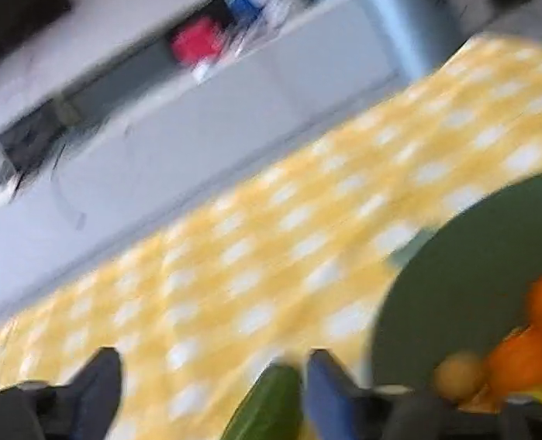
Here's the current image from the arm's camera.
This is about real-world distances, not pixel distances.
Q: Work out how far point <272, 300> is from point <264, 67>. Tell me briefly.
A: approx 1.40 meters
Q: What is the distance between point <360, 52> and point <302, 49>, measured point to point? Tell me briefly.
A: Around 0.18 meters.
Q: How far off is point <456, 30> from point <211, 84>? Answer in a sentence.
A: It comes to 0.75 meters.
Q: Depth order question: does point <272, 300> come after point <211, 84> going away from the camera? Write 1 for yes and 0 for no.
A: 0
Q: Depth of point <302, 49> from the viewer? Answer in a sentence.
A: It's 1.73 meters away.
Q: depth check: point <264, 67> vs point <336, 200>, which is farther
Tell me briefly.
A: point <264, 67>
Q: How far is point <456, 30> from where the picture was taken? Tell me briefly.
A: Maybe 1.57 meters.
